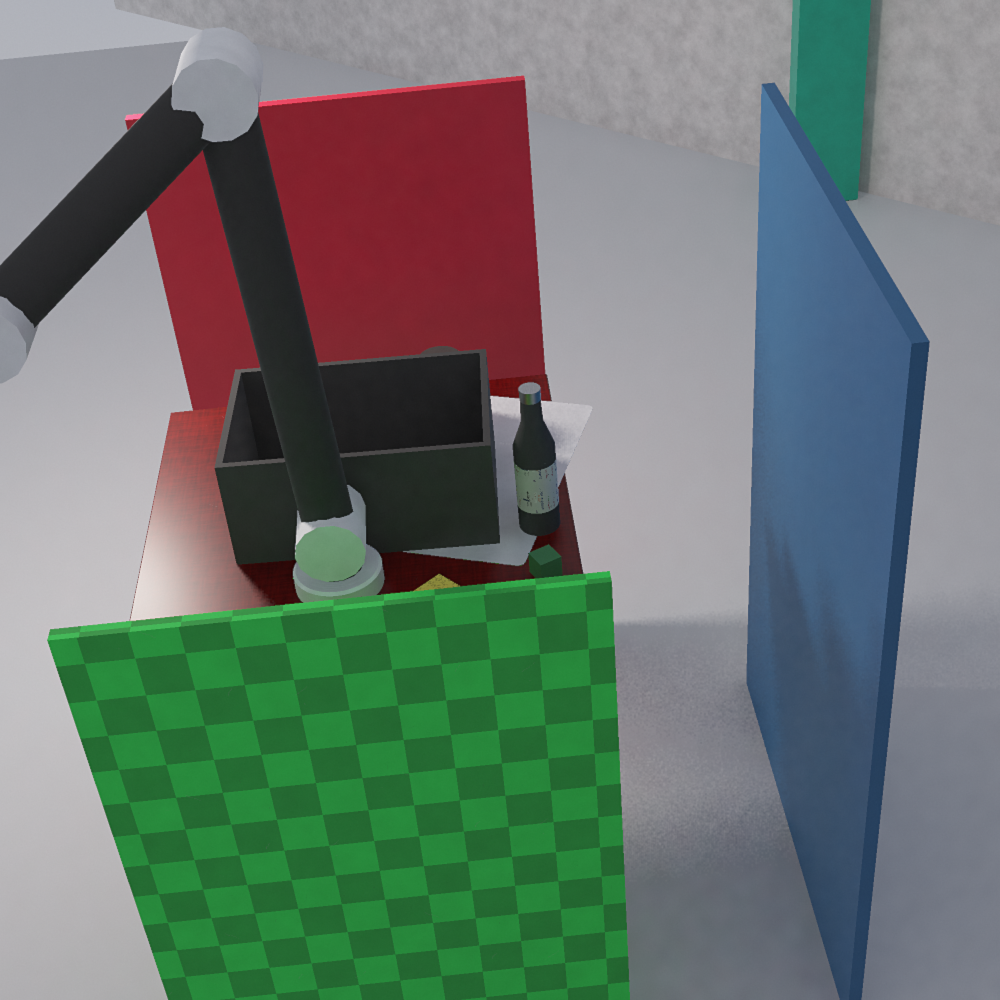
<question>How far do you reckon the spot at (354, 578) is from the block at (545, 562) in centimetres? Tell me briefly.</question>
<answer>Estimated: 26cm.</answer>
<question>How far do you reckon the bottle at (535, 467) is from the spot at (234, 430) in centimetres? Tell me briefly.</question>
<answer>Estimated: 45cm.</answer>
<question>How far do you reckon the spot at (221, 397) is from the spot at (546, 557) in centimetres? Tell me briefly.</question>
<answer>Estimated: 94cm.</answer>
